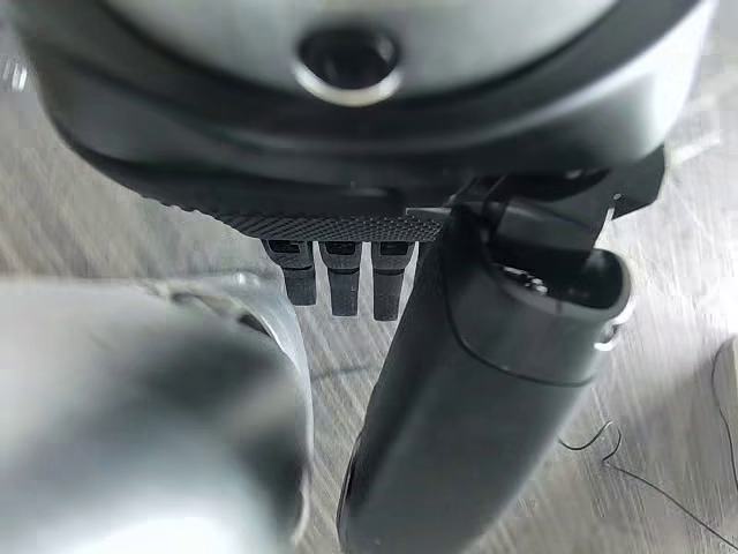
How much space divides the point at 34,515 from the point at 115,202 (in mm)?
644

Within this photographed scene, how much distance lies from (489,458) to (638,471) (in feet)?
3.542

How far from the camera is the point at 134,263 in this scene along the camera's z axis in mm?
620

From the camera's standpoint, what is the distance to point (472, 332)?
0.064m

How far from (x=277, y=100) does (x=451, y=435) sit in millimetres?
70

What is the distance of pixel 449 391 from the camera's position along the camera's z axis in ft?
0.232

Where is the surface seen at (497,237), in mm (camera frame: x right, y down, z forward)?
(20, -10, 62)

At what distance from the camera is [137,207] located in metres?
0.622

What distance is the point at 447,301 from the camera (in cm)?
6.6

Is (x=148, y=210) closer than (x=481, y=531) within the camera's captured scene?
No

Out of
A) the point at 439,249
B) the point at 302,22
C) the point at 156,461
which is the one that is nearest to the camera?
the point at 302,22

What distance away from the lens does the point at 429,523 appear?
0.092 metres

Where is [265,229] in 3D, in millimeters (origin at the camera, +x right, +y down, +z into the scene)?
(-32, -16, 93)

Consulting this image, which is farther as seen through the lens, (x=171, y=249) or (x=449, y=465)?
(x=171, y=249)

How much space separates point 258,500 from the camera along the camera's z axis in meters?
0.193

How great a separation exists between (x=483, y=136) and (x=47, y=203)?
2.686 feet

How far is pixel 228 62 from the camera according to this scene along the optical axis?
0.046 metres

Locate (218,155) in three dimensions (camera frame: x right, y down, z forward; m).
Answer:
(-0.025, -0.021, 0.053)

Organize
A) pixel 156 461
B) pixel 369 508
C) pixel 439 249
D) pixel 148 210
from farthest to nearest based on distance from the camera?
pixel 148 210
pixel 156 461
pixel 369 508
pixel 439 249

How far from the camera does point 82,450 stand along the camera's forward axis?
0.515ft

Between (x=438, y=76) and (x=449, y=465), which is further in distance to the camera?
(x=449, y=465)

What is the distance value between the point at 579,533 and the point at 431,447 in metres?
1.043
